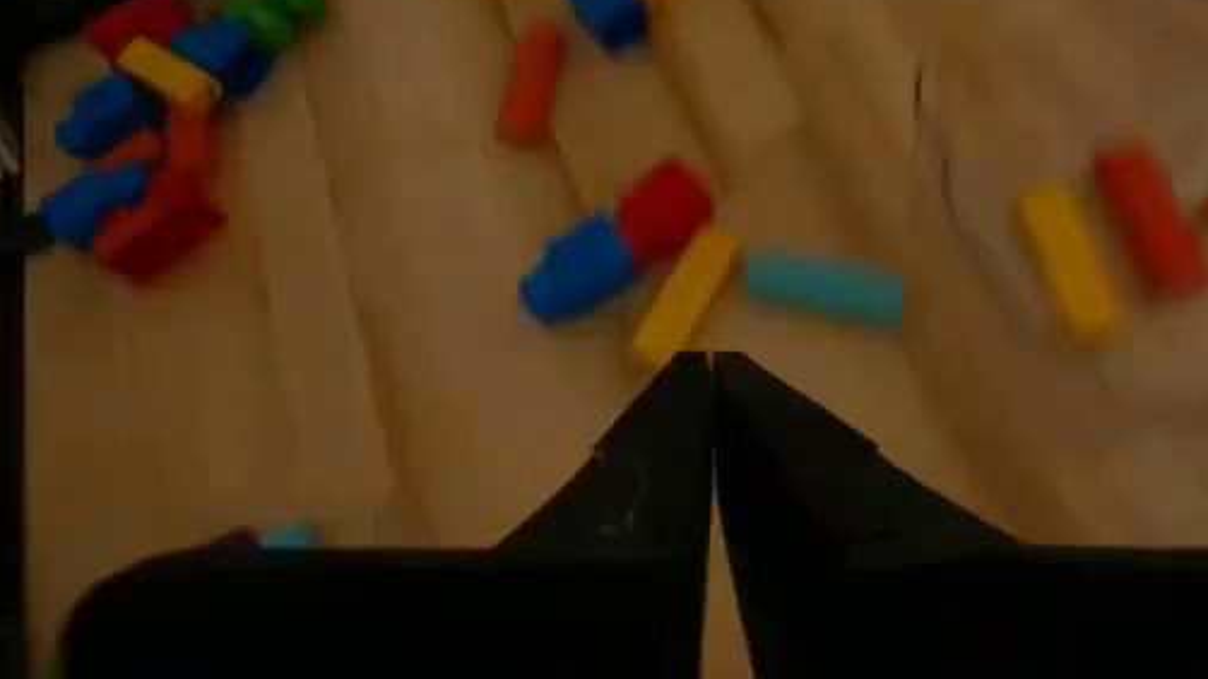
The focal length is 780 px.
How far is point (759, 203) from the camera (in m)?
0.42
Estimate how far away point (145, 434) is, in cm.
41.6
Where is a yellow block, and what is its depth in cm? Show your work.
Location: (706, 266)
Edge pixels: (645, 363), (723, 235)
Span in pixels = √((723 − 645)² + (363 − 235)²) = 150 px
Actual span ≈ 7.6 cm
Distance = focal length × actual span / span in pixels = 780 × 7.6 / 150 = 39.5 cm
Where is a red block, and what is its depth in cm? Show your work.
Location: (1127, 169)
Edge pixels: (1116, 145), (1190, 294)
Span in pixels = √((1190 − 1116)² + (294 − 145)²) = 166 px
Actual span ≈ 8.0 cm
Distance = focal length × actual span / span in pixels = 780 × 8.0 / 166 = 37.6 cm
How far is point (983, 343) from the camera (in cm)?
36.9
